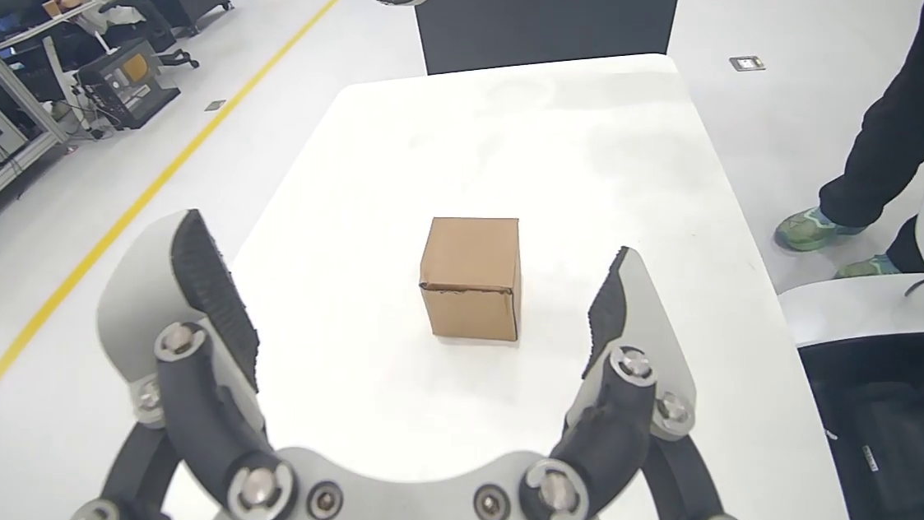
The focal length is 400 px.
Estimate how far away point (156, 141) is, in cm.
240.9
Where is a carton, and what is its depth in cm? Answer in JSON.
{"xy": [472, 286], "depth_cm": 32.2}
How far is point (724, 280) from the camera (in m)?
0.354
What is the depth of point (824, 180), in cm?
117.7
